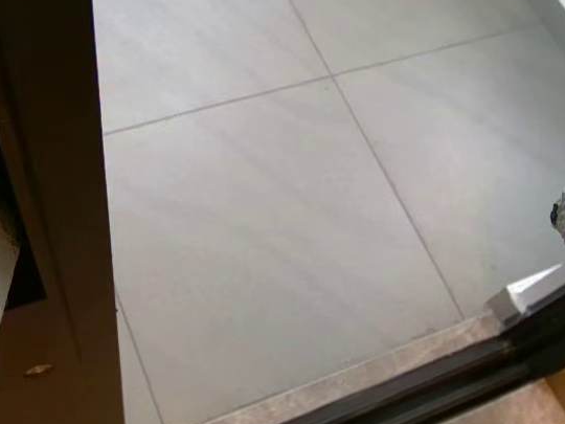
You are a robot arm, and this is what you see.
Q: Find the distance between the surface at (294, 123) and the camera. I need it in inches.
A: 57.6 in
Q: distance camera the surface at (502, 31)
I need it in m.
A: 1.716 m
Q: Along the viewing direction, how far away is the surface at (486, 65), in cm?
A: 165.3 cm
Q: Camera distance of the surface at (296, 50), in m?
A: 1.556 m
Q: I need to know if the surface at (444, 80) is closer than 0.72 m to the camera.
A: no
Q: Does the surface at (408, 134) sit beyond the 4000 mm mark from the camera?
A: no
